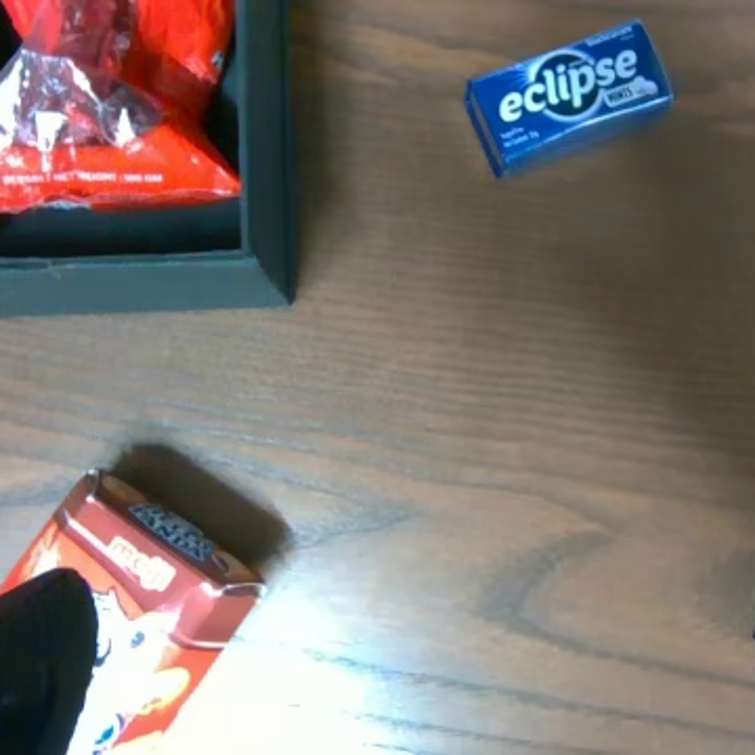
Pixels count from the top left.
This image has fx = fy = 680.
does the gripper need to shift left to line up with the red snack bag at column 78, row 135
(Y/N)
Y.
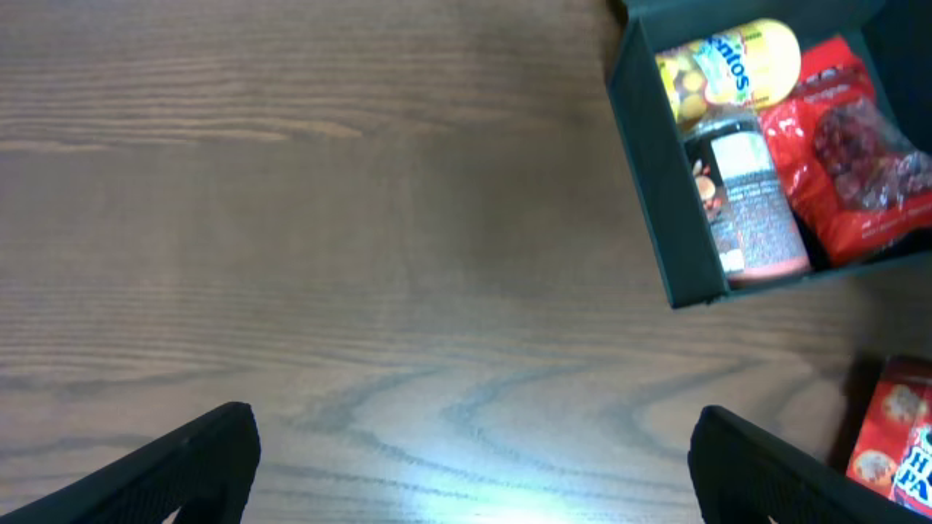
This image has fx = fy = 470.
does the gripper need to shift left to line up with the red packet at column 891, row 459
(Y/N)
N.
